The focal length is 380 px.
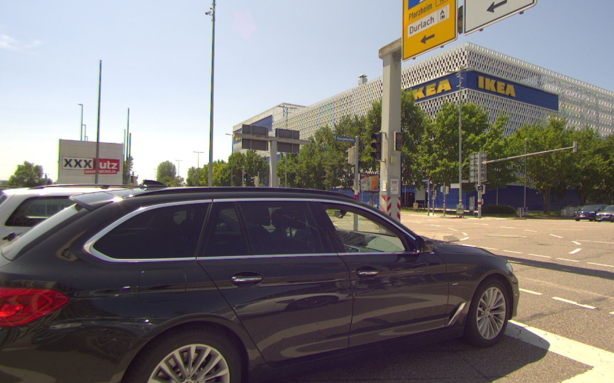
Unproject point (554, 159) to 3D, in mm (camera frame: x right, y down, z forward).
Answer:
(31792, -3998, 49276)

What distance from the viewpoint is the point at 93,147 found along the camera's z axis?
32.8 metres

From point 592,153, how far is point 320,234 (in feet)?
214

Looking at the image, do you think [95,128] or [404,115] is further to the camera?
[404,115]

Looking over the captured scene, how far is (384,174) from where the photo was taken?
11.4 metres

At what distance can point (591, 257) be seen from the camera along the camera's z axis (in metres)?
9.15

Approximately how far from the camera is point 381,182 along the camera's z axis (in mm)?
11492

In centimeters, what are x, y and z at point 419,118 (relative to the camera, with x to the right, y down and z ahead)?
(1789, -1118, 6039)

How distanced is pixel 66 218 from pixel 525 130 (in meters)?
59.9

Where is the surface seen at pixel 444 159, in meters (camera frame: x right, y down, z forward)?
(18.41, -4.11, 50.83)

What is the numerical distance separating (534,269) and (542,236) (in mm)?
7722

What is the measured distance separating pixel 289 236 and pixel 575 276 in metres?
5.81

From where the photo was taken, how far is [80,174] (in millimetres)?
32354

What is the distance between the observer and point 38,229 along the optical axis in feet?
6.95

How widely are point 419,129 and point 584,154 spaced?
22.2 meters

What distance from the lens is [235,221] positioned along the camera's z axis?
2569 millimetres

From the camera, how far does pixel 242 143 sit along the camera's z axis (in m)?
27.6

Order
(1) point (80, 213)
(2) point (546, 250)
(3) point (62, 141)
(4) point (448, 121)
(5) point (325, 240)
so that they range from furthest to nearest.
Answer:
(4) point (448, 121)
(3) point (62, 141)
(2) point (546, 250)
(5) point (325, 240)
(1) point (80, 213)

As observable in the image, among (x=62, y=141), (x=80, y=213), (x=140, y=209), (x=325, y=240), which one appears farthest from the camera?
(x=62, y=141)

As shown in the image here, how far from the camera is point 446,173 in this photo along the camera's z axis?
51459 mm

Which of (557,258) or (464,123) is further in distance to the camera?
(464,123)

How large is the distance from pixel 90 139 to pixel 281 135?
17.6m

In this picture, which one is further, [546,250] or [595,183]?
[595,183]
